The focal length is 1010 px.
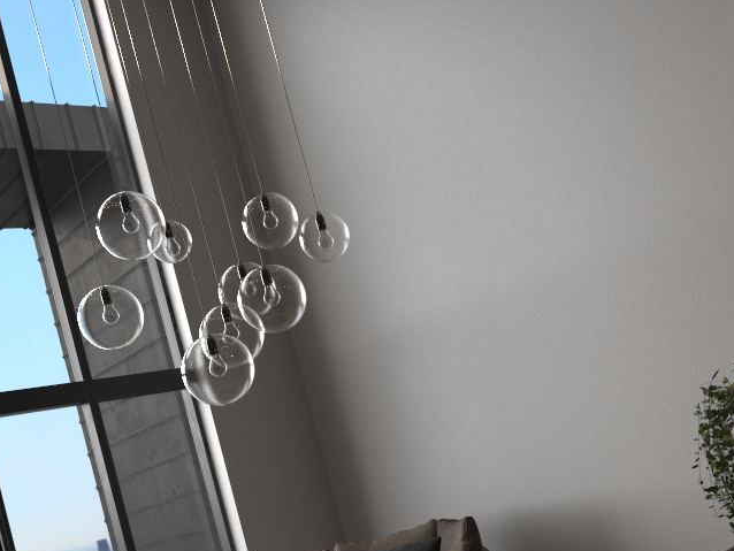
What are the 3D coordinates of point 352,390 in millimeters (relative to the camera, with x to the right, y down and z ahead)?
(-115, 912, 7970)

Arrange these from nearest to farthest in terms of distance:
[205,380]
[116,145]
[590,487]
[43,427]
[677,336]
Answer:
[205,380]
[677,336]
[590,487]
[43,427]
[116,145]

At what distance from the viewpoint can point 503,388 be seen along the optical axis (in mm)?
6833

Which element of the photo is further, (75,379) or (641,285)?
(75,379)

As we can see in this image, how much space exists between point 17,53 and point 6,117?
1.89ft

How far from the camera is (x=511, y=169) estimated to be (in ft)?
22.0

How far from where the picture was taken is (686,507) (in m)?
5.84

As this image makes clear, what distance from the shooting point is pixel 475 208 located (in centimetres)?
695

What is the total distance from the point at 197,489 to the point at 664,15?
4.68 meters

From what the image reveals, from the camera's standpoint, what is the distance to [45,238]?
759 cm

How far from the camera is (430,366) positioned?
7327 millimetres

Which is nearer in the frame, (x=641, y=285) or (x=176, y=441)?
(x=641, y=285)

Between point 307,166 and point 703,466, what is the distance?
13.0 ft

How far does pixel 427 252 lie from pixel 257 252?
1.86 meters

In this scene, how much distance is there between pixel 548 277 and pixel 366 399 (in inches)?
79.1

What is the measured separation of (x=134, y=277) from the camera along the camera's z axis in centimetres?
804

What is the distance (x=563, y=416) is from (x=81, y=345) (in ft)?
11.6

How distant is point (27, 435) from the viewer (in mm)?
7038

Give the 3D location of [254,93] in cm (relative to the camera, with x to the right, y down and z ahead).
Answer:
(-92, -147, 866)

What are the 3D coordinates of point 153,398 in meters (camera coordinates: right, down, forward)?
(-1.66, 0.95, 7.78)

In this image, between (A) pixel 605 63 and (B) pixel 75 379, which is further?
(B) pixel 75 379

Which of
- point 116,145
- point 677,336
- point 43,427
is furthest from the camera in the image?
point 116,145

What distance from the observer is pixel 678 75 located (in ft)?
19.1
